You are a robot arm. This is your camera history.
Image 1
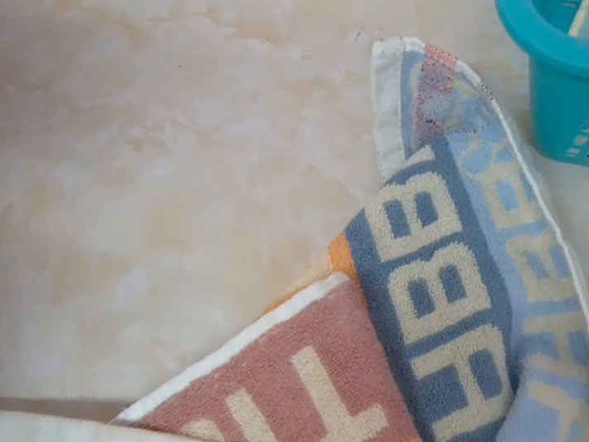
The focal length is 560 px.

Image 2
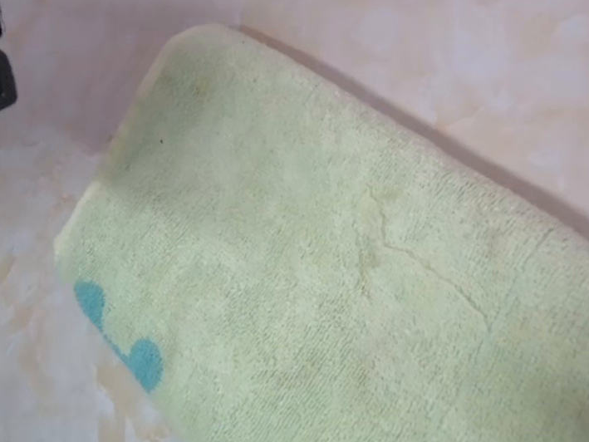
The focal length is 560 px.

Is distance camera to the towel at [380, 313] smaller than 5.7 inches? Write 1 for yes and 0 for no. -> 0
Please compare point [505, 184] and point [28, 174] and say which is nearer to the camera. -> point [505, 184]
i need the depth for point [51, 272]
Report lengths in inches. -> about 12.9 inches
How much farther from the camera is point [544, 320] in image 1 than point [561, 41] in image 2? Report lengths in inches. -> 2.0 inches
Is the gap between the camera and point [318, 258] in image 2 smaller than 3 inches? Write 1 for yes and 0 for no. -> 0
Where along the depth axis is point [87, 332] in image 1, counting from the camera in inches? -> about 10.9 inches
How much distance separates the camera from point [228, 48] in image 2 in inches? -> about 10.5 inches
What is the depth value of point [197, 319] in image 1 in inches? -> about 10.7 inches
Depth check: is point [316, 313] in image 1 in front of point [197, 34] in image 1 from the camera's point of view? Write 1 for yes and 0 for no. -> 1
